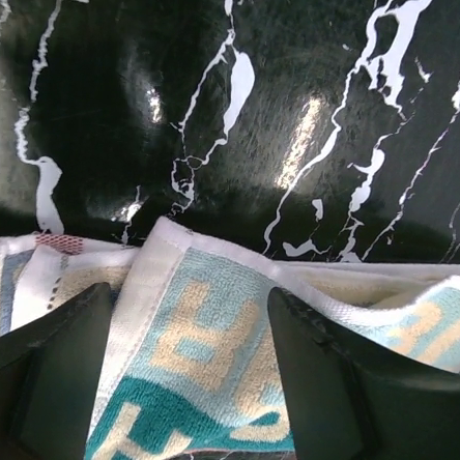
Operator: Does the towel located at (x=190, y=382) lie closer than 30 millimeters to the tips of the claw? Answer yes or no.
Robot: No
